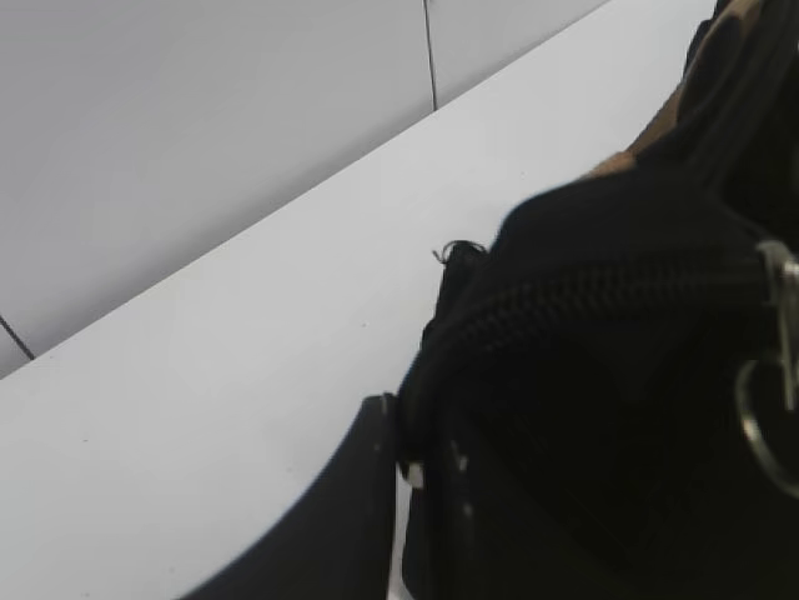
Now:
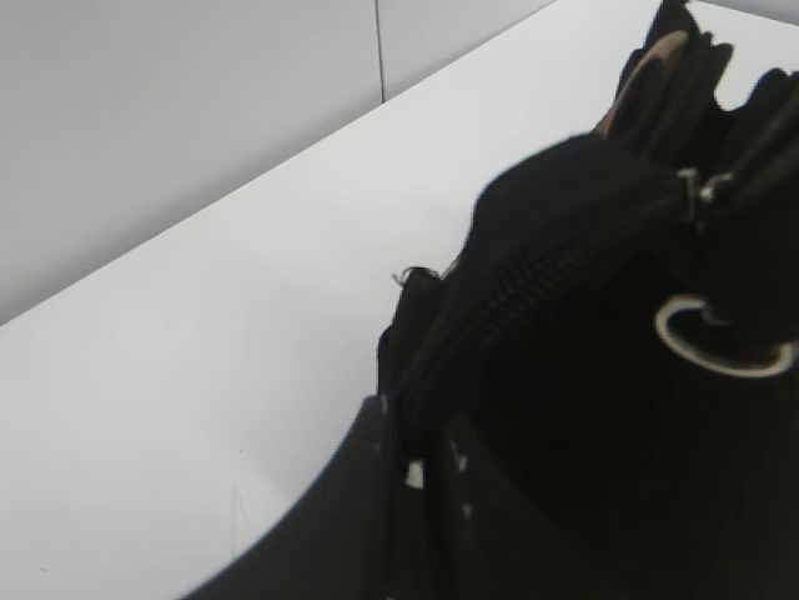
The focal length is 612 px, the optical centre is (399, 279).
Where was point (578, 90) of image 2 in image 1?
[641, 83]
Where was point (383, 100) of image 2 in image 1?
[435, 108]
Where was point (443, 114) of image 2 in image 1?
[498, 117]
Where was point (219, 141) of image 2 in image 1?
[271, 156]
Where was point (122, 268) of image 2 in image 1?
[180, 284]
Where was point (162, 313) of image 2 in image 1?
[218, 326]
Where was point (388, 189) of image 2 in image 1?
[442, 194]
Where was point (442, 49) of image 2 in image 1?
[494, 53]
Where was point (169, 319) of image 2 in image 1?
[224, 332]
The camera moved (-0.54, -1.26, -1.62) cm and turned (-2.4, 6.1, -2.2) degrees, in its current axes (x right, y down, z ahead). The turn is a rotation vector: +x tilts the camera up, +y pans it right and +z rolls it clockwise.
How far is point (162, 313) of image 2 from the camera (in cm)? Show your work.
Match in image 1: (218, 326)
Lens distortion: small
Corrected for the turn = (218, 326) rotated by (2.4, -6.1, 2.2) degrees = (144, 293)
Shift in y = 293 − 313 = -20 px
Pixels from centre = 293 − 279 = 14 px
Depth = (focal length × move down − pixels from centre × move ahead) ÷ shift = (612 × (-1.26) − 14 × (-1.62)) ÷ (-20) = (-771.12 − (-22.68)) ÷ (-20) = -748.44 ÷ (-20) = 37.4 cm
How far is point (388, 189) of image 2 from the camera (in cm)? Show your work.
Match in image 1: (442, 194)
Lens distortion: small
Corrected for the turn = (442, 194) rotated by (2.4, -6.1, 2.2) degrees = (381, 168)
Shift in y = 168 − 189 = -21 px
Pixels from centre = 168 − 279 = -111 px
Depth = (focal length × move down − pixels from centre × move ahead) ÷ shift = (612 × (-1.26) − (-111) × (-1.62)) ÷ (-21) = (-771.12 − 179.82) ÷ (-21) = -950.94 ÷ (-21) = 45.3 cm
